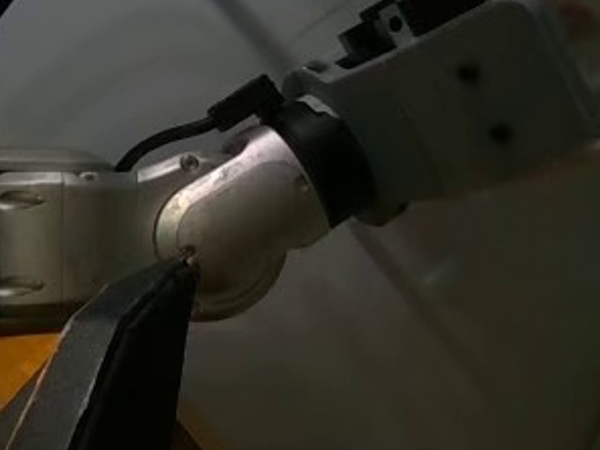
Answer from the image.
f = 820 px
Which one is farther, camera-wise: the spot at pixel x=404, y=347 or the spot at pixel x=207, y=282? the spot at pixel x=404, y=347
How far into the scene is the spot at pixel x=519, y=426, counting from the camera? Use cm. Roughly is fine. roughly 42 cm
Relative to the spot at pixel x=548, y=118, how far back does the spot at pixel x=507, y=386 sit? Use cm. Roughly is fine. roughly 22 cm
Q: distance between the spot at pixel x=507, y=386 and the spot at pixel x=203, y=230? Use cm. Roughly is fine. roughly 24 cm
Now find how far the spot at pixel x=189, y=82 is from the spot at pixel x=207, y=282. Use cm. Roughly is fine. roughly 13 cm
